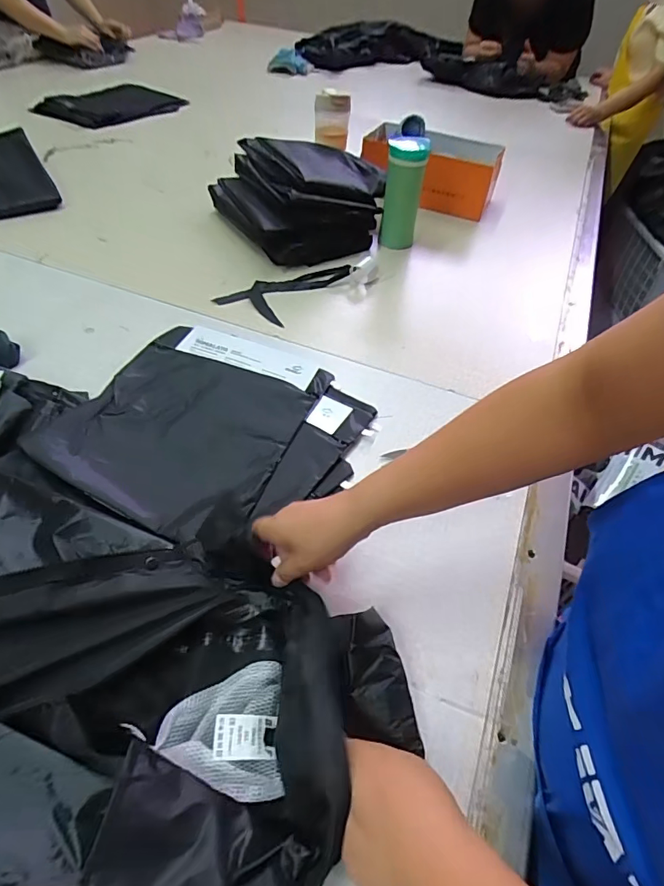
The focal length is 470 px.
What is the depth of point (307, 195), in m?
0.877
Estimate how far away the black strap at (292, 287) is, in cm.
83.9
